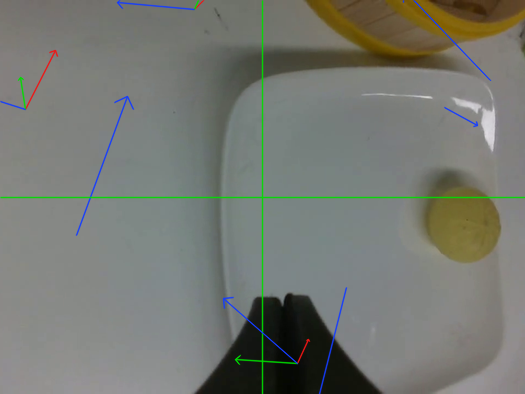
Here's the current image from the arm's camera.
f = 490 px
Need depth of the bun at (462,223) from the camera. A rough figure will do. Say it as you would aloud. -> fourteen inches
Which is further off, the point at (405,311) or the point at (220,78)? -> the point at (405,311)
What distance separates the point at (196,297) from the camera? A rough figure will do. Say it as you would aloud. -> eleven inches
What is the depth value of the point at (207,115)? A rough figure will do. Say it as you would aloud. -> eleven inches
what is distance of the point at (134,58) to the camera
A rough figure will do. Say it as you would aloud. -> eleven inches
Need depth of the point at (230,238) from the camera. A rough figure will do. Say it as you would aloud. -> twelve inches
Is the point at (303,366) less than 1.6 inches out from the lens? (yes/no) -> no
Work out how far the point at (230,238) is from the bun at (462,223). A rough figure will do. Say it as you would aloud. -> seven inches
